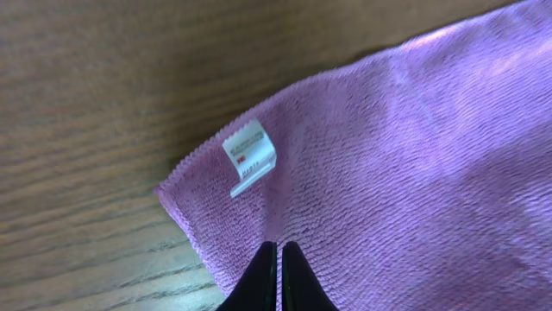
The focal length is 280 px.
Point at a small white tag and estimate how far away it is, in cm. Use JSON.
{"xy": [247, 146], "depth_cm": 12.4}
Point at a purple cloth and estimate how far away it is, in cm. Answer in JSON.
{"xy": [405, 190], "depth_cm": 13.4}
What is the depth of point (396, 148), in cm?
13.4
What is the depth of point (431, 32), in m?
0.141
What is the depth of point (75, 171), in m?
0.122
